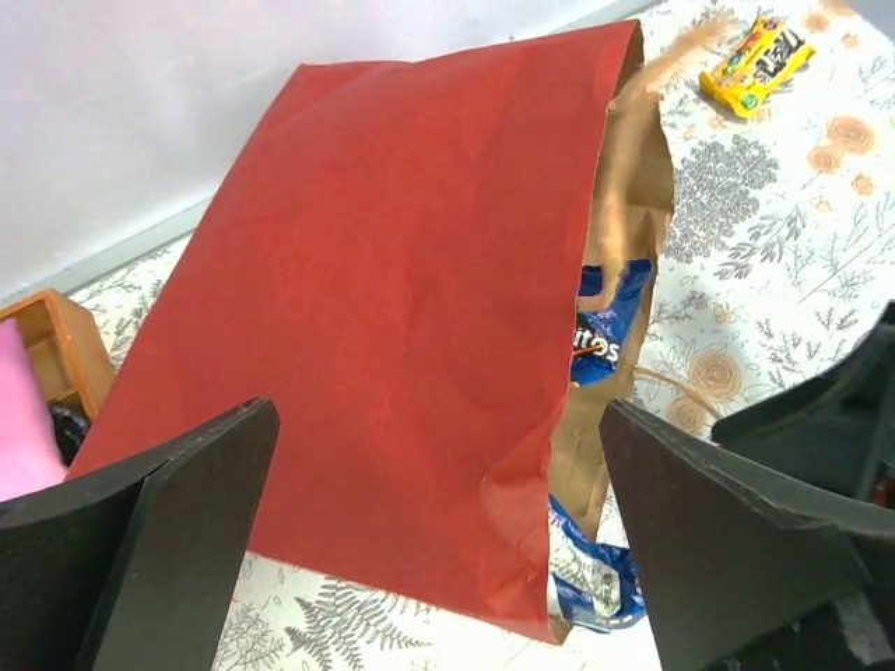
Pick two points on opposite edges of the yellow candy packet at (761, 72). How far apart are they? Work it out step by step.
Actual span ≈ 5.3 cm
Edges: (737, 48), (777, 87)
Span in the image = √((777 - 737)² + (87 - 48)²) = 56 px
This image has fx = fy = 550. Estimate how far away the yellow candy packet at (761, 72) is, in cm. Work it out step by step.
Depth = focal length · actual span / span in the image = 550 · 5.3 / 56 = 52.1 cm
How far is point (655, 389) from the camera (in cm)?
40.9
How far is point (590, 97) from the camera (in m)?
0.198
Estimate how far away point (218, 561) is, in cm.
11.3
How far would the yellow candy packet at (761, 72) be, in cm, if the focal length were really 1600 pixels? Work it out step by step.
Depth = focal length · actual span / span in the image = 1600 · 5.3 / 56 = 151.4 cm
